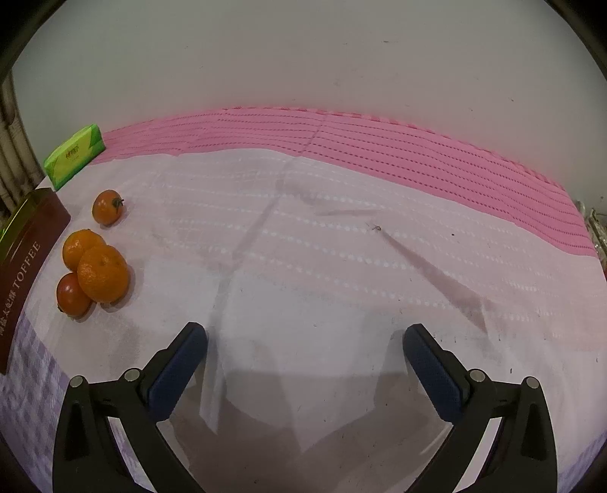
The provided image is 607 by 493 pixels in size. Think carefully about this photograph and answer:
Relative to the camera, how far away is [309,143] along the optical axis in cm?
22.5

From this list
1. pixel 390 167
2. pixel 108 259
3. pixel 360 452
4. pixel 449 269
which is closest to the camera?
pixel 360 452

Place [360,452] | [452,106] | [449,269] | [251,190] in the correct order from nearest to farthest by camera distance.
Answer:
[360,452] → [449,269] → [251,190] → [452,106]

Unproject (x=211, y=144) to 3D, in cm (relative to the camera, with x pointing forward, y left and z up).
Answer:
(23.4, 10.6, 13.0)

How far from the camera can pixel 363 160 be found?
208 millimetres

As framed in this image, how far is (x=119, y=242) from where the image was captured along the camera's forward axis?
5.89 inches

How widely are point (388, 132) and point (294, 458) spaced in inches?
12.43

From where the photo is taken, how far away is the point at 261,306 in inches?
4.67

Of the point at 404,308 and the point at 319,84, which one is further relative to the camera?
the point at 319,84

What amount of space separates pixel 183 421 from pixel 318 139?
264mm

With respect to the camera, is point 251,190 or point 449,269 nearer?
point 449,269

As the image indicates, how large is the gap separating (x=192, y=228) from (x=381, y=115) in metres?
0.282

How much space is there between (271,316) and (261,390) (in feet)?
0.125

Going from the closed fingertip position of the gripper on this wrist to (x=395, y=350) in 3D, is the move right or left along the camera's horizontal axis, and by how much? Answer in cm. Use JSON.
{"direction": "right", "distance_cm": 4.5}

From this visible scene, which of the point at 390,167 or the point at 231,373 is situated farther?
the point at 390,167

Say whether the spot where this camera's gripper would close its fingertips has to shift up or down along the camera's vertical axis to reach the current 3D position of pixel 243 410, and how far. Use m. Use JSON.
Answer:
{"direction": "down", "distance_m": 0.034}

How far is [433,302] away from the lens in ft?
0.387

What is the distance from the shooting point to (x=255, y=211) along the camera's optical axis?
16.1 centimetres

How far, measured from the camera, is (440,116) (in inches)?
9.47

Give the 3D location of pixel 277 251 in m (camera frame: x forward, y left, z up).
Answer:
(0.140, 0.015, 0.003)

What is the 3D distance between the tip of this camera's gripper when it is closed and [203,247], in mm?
80

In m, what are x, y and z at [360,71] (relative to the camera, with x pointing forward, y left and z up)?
(0.229, -0.075, 0.243)

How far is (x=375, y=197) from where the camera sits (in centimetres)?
16.9

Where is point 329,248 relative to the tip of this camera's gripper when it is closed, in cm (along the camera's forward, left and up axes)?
(1.0, -1.4, 4.2)

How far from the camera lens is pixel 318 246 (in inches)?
5.53

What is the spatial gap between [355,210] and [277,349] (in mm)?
103

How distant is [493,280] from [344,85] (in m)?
0.288
